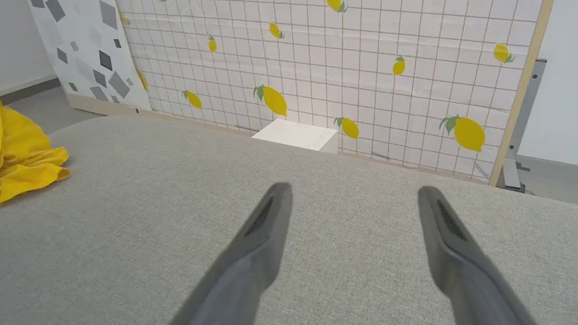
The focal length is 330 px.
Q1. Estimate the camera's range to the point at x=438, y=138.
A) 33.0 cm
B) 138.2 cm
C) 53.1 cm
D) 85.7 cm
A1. D

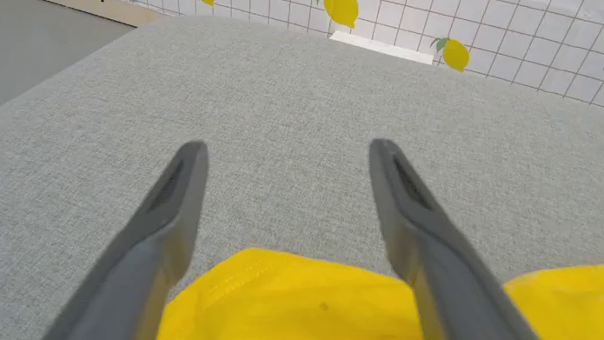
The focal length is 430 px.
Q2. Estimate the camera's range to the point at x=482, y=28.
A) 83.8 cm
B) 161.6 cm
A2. A

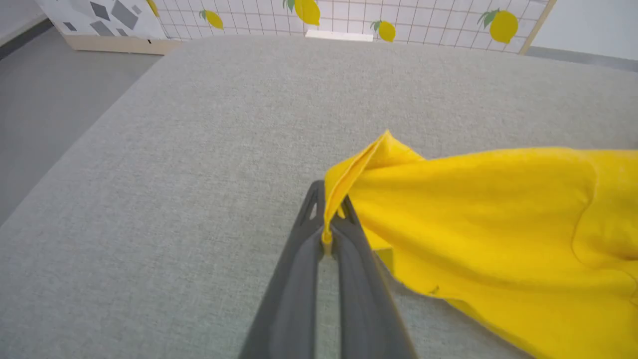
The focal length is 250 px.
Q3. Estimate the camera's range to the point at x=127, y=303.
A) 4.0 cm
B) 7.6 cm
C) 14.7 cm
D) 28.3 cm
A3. C

